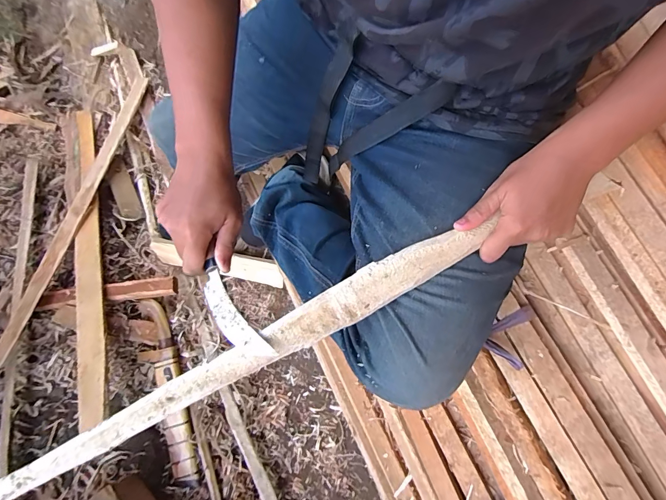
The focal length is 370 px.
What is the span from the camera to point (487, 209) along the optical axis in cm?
35.0

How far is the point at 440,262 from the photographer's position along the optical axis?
0.360 m

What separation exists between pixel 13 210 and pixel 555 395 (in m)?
1.350

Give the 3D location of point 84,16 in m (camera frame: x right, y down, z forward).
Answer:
(-0.838, -0.792, 1.296)

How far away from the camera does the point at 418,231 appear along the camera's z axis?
0.375 m

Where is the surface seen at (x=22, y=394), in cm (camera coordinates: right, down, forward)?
(-75.8, 35.3, 95.7)

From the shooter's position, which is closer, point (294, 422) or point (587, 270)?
point (587, 270)

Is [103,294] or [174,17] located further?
[103,294]

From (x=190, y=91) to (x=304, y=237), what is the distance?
24.3 cm

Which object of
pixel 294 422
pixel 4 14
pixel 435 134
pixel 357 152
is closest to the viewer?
pixel 435 134

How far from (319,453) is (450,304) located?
70.8 cm

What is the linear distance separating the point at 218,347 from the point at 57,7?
1.296m

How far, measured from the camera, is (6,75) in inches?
47.69

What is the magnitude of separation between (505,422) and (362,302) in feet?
0.883

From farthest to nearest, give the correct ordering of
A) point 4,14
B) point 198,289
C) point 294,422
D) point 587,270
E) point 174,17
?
point 4,14
point 198,289
point 294,422
point 587,270
point 174,17

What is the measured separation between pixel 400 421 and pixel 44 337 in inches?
36.41

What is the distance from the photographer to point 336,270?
1.506 feet

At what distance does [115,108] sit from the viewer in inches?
47.47

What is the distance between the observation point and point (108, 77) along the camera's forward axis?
1.226m

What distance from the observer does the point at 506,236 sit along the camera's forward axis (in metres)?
0.339

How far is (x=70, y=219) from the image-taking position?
101.3 cm

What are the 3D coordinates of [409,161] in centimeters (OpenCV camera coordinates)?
(8.7, -9.9, 39.9)
